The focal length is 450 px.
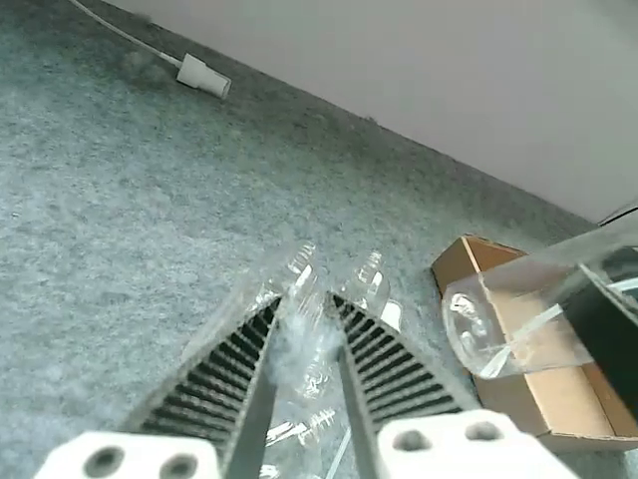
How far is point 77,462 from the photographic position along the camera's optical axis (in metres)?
0.069

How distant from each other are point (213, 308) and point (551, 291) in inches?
7.00

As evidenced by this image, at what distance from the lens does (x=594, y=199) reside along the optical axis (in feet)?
2.040

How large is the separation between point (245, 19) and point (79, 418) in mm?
355

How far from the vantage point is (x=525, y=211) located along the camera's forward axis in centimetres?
58.5

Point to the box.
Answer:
(543, 400)

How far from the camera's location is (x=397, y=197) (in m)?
0.445

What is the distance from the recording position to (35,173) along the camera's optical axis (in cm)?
25.5

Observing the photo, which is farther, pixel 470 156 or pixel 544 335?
pixel 470 156

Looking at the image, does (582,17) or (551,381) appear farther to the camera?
(582,17)

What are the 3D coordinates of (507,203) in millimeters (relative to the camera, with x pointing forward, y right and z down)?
(572, 239, -44)

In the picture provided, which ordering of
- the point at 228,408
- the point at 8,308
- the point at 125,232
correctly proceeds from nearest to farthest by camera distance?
the point at 228,408, the point at 8,308, the point at 125,232

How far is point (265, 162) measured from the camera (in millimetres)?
372

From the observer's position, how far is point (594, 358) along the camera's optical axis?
121 millimetres

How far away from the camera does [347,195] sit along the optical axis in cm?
40.1

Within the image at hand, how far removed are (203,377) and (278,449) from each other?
146 mm

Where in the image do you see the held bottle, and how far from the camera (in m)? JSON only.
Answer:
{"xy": [518, 319], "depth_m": 0.148}

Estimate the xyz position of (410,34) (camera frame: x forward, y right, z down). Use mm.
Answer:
(436, 88, -196)

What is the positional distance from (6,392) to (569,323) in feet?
0.684
